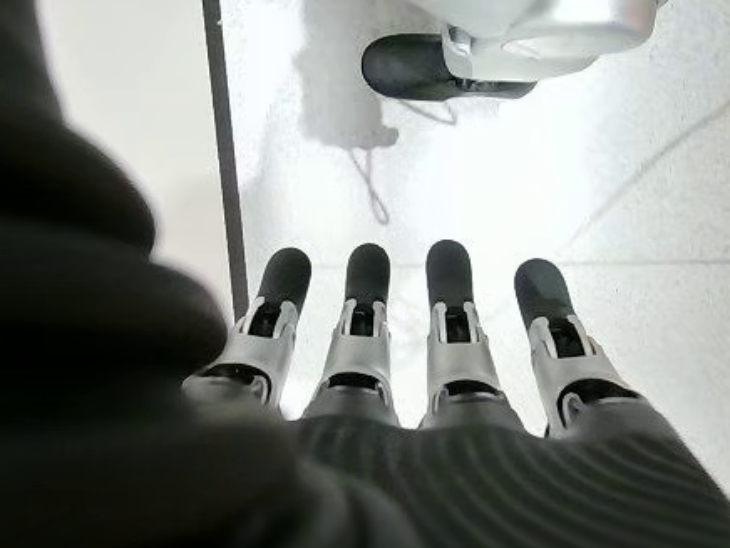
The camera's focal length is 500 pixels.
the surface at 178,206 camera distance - 44.8 cm
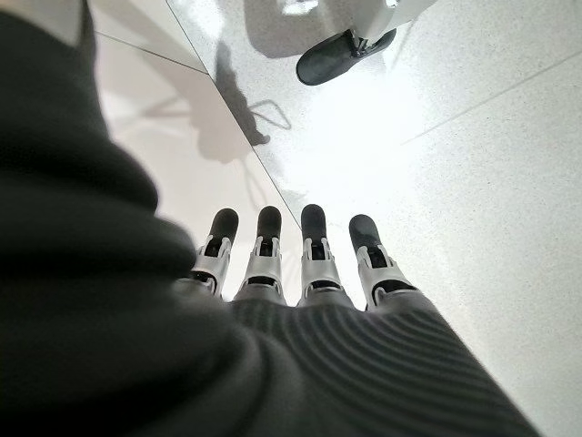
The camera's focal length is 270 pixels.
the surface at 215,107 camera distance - 44.0 cm
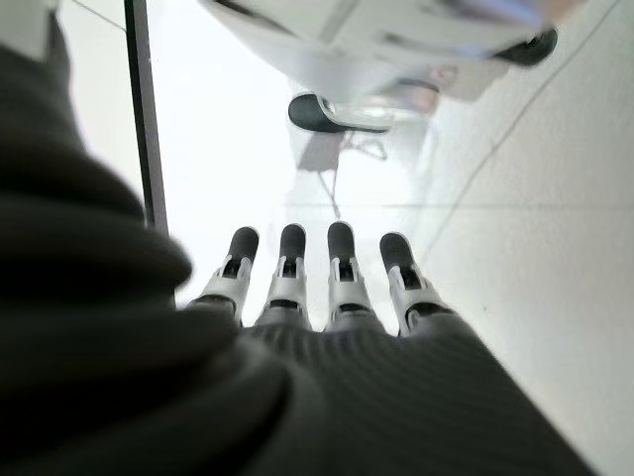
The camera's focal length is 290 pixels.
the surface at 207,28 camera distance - 52.6 cm
